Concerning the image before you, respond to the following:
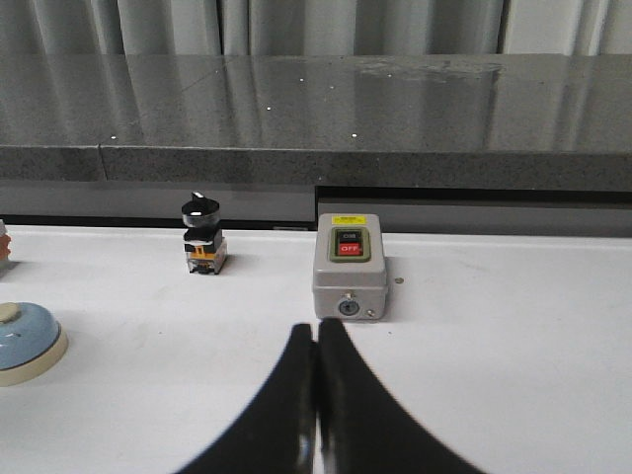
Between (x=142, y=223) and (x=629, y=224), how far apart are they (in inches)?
20.77

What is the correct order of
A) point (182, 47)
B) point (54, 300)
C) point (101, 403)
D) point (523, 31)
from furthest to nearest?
point (182, 47) → point (523, 31) → point (54, 300) → point (101, 403)

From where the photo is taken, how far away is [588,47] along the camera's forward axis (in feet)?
3.275

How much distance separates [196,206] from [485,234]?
0.308 m

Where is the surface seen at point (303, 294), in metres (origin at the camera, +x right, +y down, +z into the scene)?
(-0.008, 0.062, 0.438)

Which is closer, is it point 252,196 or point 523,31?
point 252,196

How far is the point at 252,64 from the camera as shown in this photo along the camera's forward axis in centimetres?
93.2

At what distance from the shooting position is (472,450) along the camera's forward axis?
29.4cm

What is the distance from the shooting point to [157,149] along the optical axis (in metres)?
0.502

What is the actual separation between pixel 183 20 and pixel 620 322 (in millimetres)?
984

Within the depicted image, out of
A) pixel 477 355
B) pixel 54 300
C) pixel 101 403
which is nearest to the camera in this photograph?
pixel 101 403

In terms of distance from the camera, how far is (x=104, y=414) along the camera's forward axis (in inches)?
12.72

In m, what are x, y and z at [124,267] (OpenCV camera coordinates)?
(-0.185, 0.041, 0.481)

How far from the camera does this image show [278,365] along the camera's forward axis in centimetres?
9.0

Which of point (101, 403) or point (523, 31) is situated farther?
point (523, 31)

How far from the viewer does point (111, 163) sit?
0.513 meters

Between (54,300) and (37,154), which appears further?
(37,154)

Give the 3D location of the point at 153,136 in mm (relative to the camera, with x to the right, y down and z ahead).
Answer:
(-174, -97, 534)

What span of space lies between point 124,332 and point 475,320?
0.285 m

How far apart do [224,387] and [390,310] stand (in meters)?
0.152

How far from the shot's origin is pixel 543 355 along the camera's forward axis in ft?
1.197

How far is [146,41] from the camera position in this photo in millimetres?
1091

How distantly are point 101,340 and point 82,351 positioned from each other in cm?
1.6
